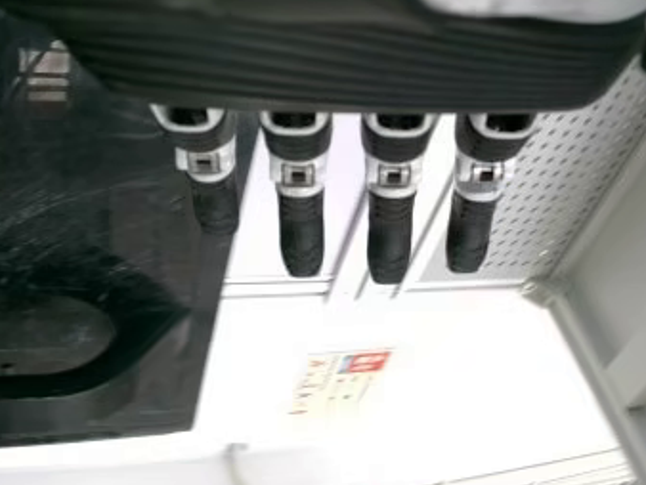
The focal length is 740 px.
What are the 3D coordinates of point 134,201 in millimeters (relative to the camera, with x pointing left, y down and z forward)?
(60, -13, 237)

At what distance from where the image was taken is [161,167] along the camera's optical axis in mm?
229

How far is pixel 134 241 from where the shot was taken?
24.9 centimetres

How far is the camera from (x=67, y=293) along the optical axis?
259mm

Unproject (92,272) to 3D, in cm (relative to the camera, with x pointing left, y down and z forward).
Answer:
(8.0, 1.0, 25.5)

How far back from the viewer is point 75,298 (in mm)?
262

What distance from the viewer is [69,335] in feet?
0.897

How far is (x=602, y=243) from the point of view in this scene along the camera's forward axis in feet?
3.019

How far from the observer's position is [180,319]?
0.287 meters

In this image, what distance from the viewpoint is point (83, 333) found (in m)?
0.276

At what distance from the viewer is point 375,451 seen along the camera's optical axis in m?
1.342
